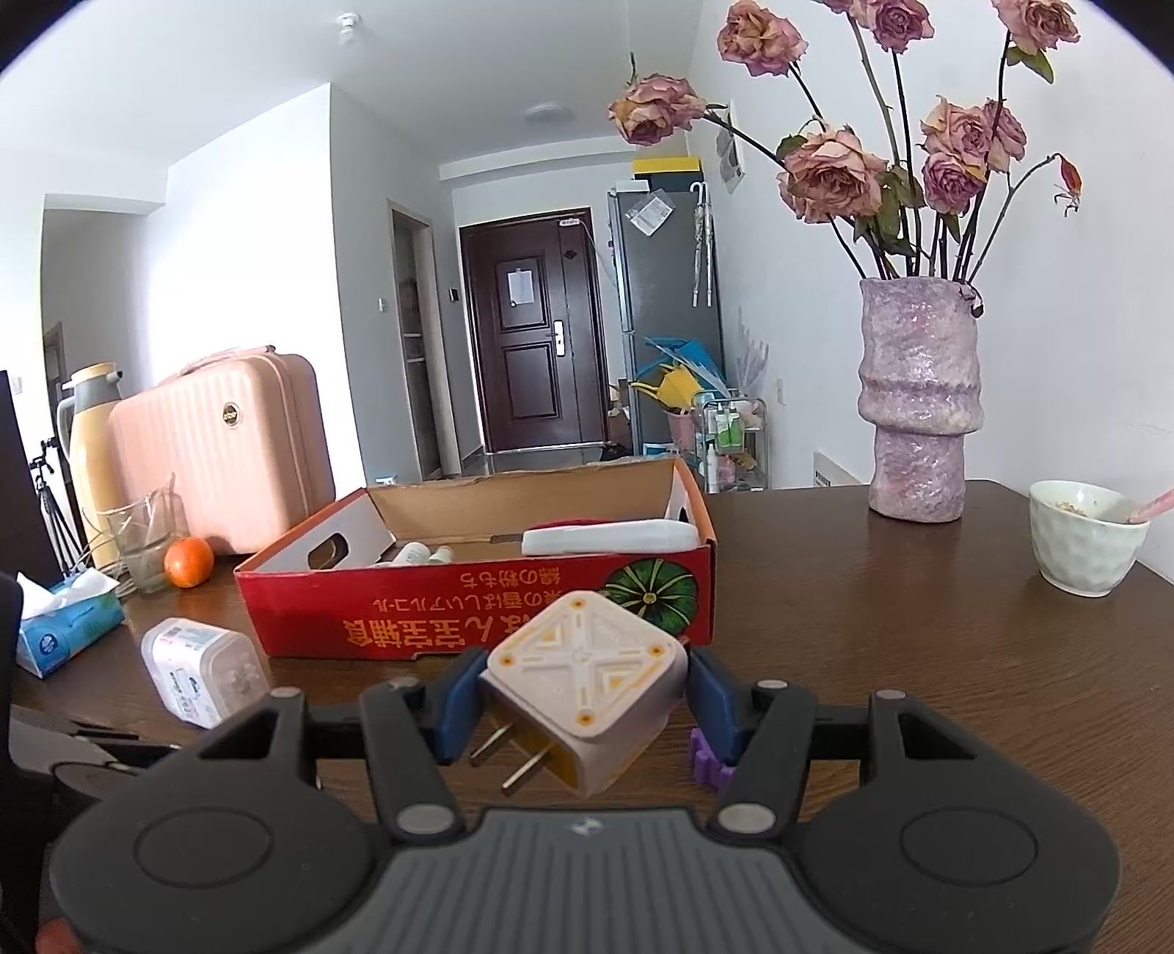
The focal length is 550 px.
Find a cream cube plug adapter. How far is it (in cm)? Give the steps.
Pixel: (582, 679)
Opposite edges: (506, 638), (635, 757)
Apparent size = √((635 - 506)² + (757 - 638)²) = 176 px
True size ≈ 4.2 cm
Depth = focal length × true size / apparent size = 550 × 4.2 / 176 = 13.1 cm
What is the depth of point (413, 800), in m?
0.059
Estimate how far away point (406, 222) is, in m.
3.379
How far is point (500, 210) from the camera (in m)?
4.171
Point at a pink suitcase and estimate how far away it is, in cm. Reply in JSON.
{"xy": [219, 448], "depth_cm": 51.9}
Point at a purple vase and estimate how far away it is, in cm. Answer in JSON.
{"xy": [921, 401], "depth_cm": 43.1}
